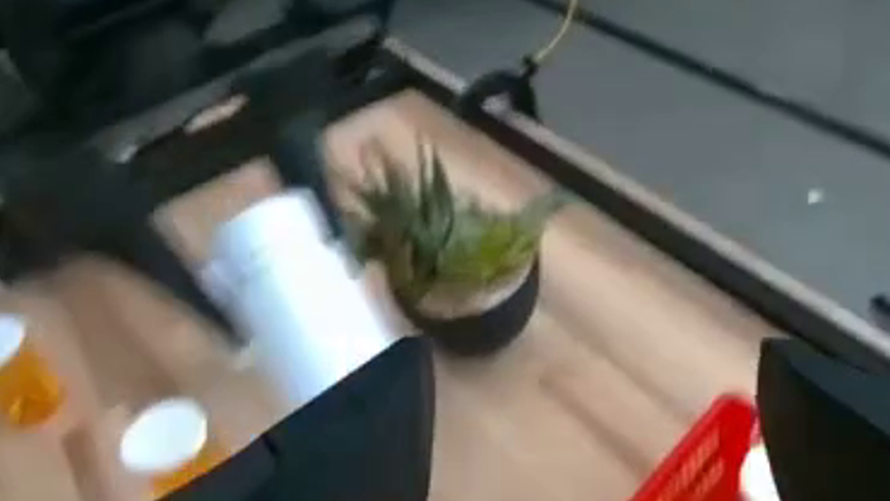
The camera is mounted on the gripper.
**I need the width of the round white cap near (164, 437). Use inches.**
~1.8 inches

